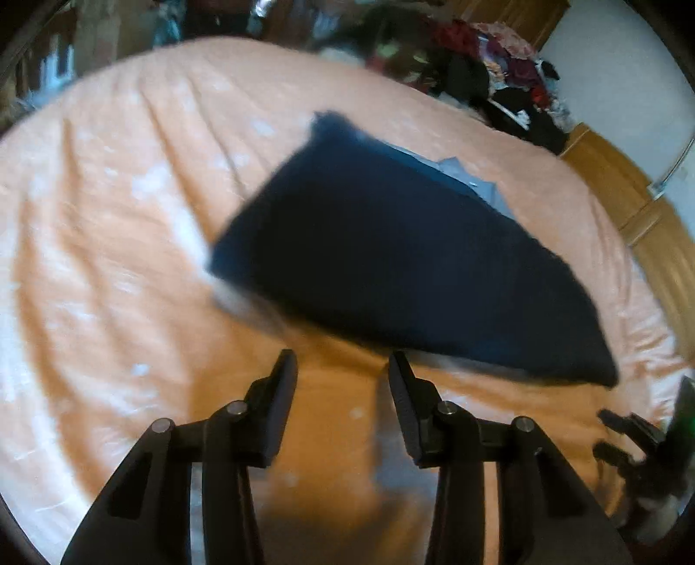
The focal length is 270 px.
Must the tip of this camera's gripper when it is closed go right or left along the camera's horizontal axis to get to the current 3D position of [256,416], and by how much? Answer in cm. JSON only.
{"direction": "left", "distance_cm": 2.7}

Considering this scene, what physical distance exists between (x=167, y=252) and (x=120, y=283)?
0.033m

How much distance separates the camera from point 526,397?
0.160m

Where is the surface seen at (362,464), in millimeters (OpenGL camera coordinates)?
(8, -80, -107)

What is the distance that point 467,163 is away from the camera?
17.36 inches

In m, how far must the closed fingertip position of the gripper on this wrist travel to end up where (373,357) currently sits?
0.017

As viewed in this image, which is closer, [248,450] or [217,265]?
[248,450]

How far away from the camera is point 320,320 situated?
137 millimetres

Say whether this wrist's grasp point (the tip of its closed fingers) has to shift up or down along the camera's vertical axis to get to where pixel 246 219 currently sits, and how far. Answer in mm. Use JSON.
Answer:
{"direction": "up", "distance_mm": 78}

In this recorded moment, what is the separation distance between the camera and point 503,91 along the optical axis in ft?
3.557

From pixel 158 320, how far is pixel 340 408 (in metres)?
0.097

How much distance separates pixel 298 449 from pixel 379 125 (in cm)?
42.1

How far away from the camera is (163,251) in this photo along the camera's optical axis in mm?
123

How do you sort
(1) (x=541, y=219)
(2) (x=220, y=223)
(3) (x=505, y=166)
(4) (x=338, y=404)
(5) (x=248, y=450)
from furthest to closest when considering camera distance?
1. (3) (x=505, y=166)
2. (1) (x=541, y=219)
3. (2) (x=220, y=223)
4. (4) (x=338, y=404)
5. (5) (x=248, y=450)

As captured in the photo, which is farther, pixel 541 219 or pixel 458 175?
pixel 541 219

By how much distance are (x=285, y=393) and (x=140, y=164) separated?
0.647ft

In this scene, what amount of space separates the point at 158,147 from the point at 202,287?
14.6 cm

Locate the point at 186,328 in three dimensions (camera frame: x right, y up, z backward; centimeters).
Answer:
(-7.5, -1.8, -11.1)

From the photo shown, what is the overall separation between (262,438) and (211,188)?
0.166m

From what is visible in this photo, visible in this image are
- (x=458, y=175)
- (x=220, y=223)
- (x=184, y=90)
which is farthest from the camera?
(x=458, y=175)

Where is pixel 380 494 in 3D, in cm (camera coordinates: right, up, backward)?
(1.6, -9.6, -10.0)

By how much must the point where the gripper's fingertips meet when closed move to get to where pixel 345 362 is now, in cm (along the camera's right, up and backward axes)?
(0.0, -0.1, -0.1)

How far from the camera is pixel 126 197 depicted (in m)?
0.127

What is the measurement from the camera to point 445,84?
44.19 inches

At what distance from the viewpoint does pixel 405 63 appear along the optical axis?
1.154 metres

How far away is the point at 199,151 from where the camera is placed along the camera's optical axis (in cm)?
18.0

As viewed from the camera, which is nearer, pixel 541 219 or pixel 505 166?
pixel 541 219
